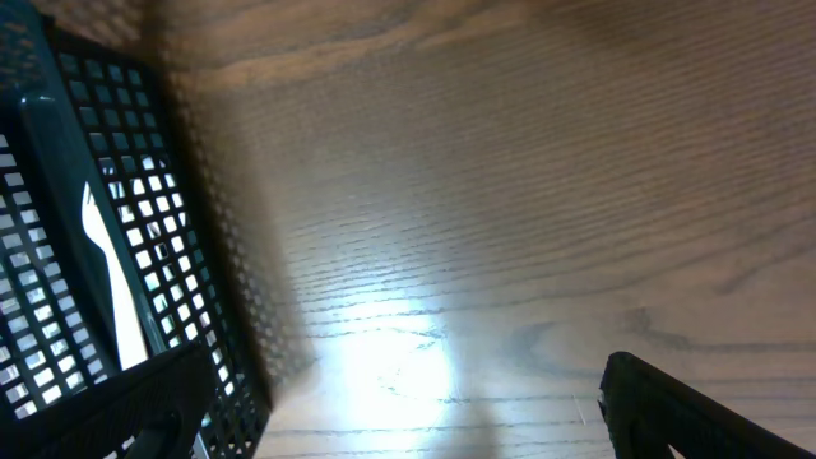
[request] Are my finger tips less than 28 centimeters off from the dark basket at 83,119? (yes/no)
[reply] yes
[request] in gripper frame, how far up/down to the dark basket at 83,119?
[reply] 3.8 centimeters up
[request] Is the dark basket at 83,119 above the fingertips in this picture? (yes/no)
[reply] yes
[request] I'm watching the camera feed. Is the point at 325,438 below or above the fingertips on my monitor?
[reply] below
